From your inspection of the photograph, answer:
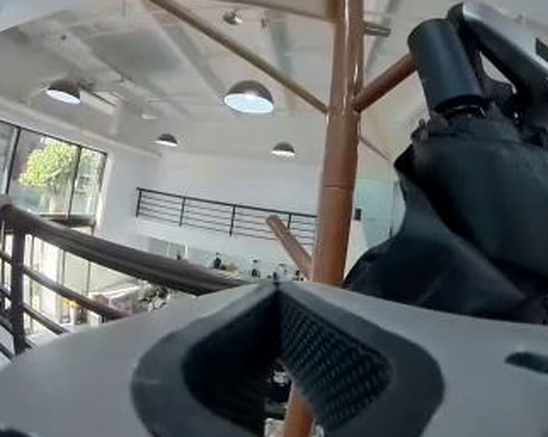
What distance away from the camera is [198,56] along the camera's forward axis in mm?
3512

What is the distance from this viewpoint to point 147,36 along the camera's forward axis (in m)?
2.868

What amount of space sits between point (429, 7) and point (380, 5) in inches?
23.71

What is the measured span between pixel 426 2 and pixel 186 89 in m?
4.384

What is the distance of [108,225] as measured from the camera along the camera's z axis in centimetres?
596.1

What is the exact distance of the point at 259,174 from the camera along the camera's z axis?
610.3 cm

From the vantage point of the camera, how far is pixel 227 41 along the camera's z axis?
6.60 inches

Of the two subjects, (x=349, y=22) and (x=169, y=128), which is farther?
(x=169, y=128)

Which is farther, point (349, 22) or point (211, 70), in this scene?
point (211, 70)

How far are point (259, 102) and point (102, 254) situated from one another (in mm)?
2116

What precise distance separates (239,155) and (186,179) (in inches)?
60.13

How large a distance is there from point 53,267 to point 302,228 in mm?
5958

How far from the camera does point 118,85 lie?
403.5 centimetres

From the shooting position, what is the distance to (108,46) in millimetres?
3087

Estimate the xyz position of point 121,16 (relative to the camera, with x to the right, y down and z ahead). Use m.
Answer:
(-2.073, -2.578, 2.402)

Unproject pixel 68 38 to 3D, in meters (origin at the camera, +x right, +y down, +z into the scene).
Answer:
(-3.277, -2.632, 2.699)

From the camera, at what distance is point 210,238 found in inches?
253.51

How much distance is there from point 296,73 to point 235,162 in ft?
9.012

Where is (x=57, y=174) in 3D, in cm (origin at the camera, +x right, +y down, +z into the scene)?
(-488.8, -75.7, 471.6)

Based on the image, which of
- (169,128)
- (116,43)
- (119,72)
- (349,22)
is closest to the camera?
(349,22)

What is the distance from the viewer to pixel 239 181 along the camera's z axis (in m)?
6.170

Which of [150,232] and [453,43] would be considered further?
[150,232]

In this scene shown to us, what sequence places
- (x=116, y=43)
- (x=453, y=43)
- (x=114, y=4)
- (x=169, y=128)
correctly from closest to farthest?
1. (x=453, y=43)
2. (x=114, y=4)
3. (x=116, y=43)
4. (x=169, y=128)
